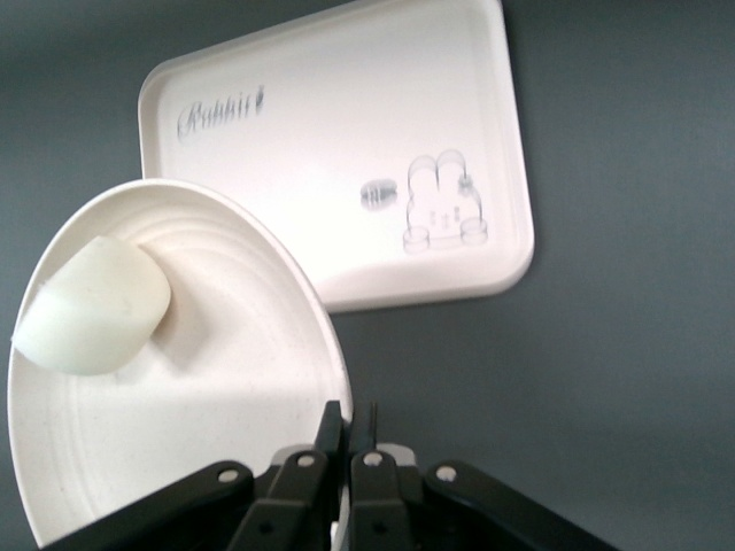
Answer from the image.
Input: open gripper how much for the bun? Roughly is fine.
Output: 59 millimeters
Input: Can you tell how far the bun is from the camera? Roughly is fine.
Output: 175 millimeters
Input: Estimate how far from the lens the tray is. Roughly is fine.
Output: 336 millimeters
